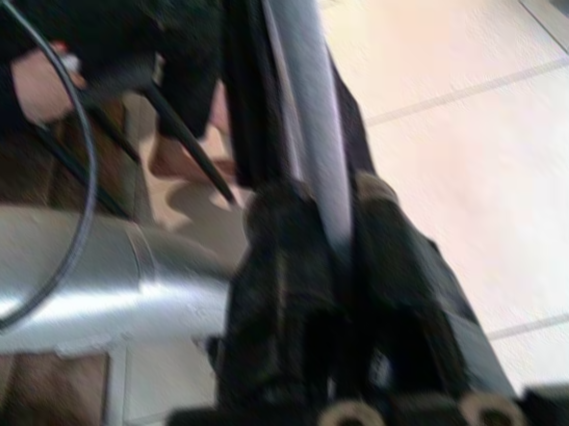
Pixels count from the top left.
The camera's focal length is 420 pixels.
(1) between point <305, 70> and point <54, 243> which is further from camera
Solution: Point <54, 243> sits farther back.
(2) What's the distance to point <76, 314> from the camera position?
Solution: It's 24.7 centimetres away.
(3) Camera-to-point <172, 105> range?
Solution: I'd estimate 85.7 centimetres.
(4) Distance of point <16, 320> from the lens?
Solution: About 21.4 centimetres.
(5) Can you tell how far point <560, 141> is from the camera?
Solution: Roughly 82.6 centimetres from the viewpoint.
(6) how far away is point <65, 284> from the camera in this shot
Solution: Point <65, 284> sits about 23.8 centimetres away.
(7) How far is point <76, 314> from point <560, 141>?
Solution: The distance is about 93.6 centimetres.
